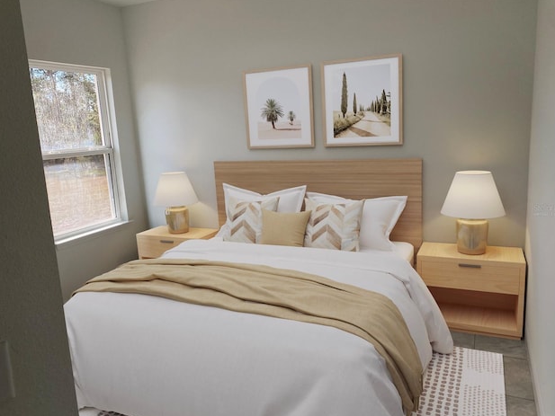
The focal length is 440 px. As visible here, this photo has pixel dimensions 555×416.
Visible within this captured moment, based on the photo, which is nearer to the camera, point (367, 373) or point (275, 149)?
point (367, 373)

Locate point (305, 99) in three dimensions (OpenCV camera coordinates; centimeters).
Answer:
(23, -92, 373)

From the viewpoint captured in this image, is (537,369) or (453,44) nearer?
(537,369)

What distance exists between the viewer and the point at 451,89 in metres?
3.28

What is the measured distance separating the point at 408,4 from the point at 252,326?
104 inches

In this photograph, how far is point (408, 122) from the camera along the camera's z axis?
11.3 ft

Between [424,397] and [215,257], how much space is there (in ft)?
5.10

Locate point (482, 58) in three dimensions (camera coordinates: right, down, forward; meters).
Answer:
(1.46, -1.06, 3.15)

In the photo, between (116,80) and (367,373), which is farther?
(116,80)

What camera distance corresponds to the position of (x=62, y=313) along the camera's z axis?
0.92 metres

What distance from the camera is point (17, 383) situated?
820 millimetres

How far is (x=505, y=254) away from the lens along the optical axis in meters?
3.09

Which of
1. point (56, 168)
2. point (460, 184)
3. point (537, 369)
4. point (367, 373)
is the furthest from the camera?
point (56, 168)

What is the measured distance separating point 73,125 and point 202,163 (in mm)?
1186

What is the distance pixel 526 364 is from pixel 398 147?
1.75 m

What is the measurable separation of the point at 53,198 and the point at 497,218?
3.59m

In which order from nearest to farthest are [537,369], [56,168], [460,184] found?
[537,369], [460,184], [56,168]

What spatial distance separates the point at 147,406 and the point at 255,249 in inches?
52.4

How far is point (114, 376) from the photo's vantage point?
2.19 m

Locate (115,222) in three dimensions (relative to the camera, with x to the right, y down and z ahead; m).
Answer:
(-1.62, 0.14, 4.43)

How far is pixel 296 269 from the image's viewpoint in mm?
2732

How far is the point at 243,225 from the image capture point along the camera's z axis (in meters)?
3.51

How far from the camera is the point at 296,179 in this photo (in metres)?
3.85
